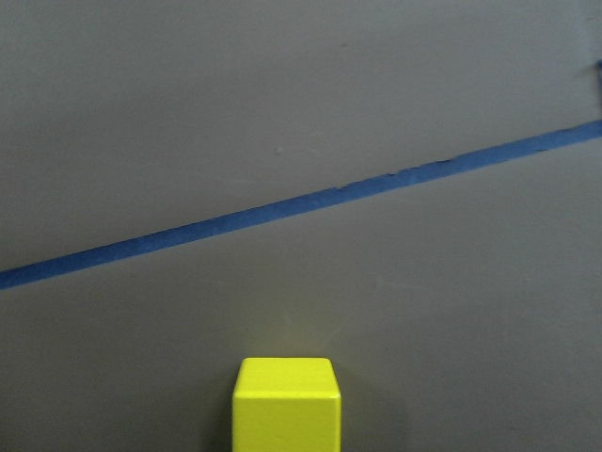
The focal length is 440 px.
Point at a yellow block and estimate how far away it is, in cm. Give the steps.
Position in the image: (287, 397)
Endpoints: (233, 404), (340, 404)
Size in the image = 340 - 233 = 107 px
True size ≈ 5.0 cm
Depth = focal length · true size / size in the image = 440 · 5.0 / 107 = 20.6 cm
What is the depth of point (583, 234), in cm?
25.9
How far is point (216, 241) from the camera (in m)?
0.251
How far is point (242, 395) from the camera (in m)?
0.205
